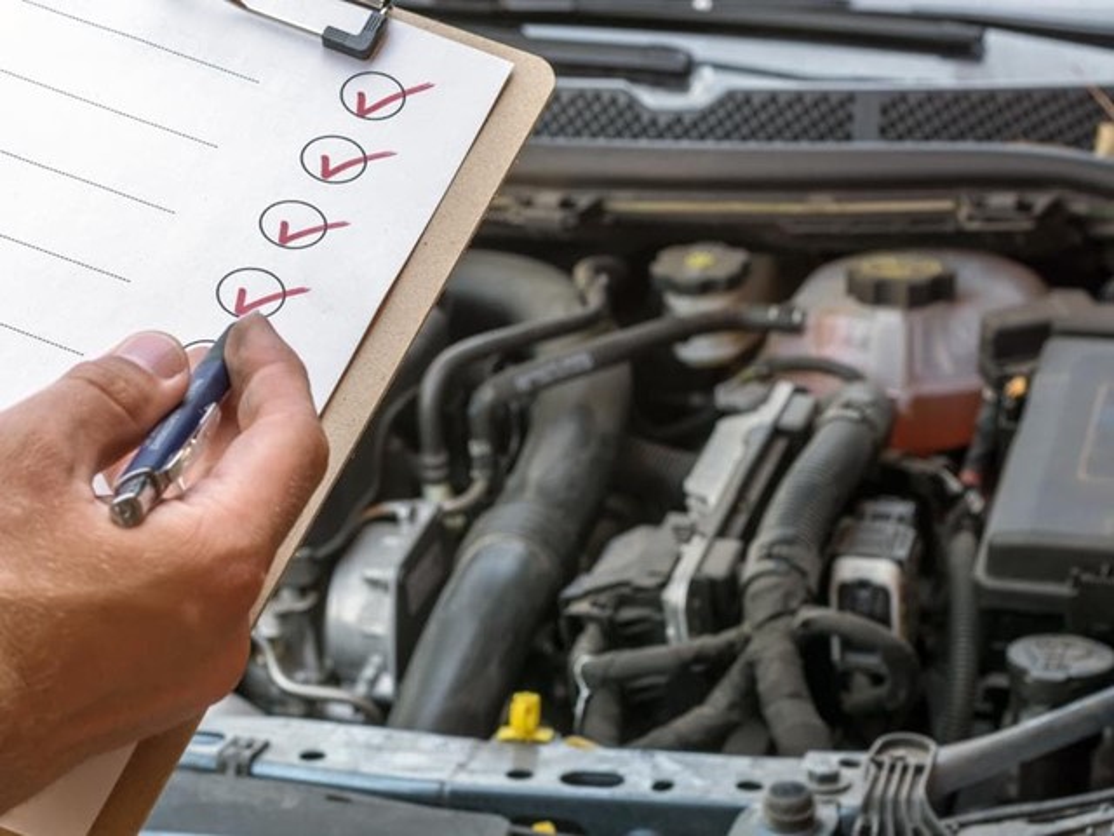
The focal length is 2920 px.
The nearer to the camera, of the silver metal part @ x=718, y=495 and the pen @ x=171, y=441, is the pen.
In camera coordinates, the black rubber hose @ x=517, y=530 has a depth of 7.3 feet.
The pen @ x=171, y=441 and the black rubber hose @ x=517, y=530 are 2.5 feet apart.
